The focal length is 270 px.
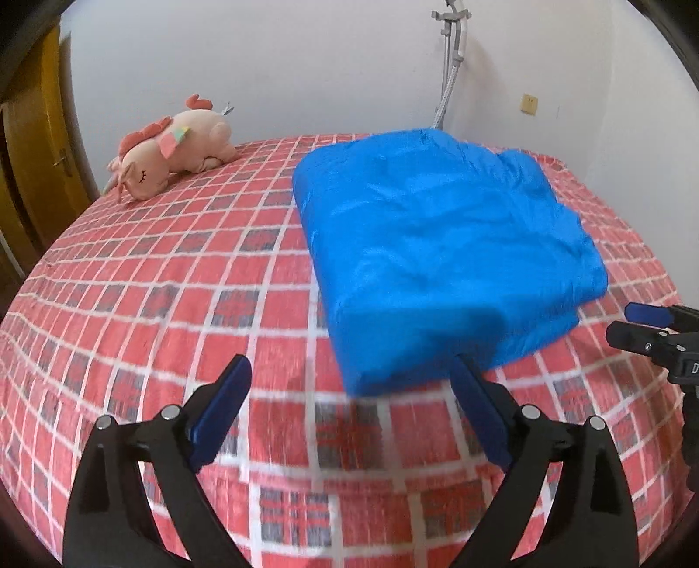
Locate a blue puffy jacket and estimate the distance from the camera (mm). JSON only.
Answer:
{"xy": [437, 245], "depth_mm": 152}

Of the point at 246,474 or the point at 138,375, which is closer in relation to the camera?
the point at 246,474

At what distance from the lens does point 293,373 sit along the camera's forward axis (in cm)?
17.9

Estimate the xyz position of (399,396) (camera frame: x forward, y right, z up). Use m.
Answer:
(0.168, 0.032, -0.073)

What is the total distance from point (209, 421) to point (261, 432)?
9.2cm

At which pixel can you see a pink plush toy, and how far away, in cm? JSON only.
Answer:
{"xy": [171, 162], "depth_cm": 41.8}

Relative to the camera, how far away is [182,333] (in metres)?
0.199

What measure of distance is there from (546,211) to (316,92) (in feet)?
3.310

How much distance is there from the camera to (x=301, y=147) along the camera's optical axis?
0.554m

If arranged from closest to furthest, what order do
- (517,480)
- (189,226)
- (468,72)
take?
(517,480), (189,226), (468,72)

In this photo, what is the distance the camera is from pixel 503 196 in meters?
0.182

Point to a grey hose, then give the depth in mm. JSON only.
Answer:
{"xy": [450, 74], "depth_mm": 643}

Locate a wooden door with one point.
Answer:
(31, 166)

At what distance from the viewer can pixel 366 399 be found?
0.549 feet

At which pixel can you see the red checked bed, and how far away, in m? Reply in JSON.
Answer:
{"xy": [153, 315], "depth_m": 0.211}

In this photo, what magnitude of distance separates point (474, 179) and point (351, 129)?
3.085 ft

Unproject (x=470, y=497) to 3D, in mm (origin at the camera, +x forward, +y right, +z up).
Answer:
(114, 73, -128)

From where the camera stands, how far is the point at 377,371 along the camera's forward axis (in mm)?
125

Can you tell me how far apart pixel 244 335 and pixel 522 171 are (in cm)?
30.1

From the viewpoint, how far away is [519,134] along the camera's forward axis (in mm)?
903

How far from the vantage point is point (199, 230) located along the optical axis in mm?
313
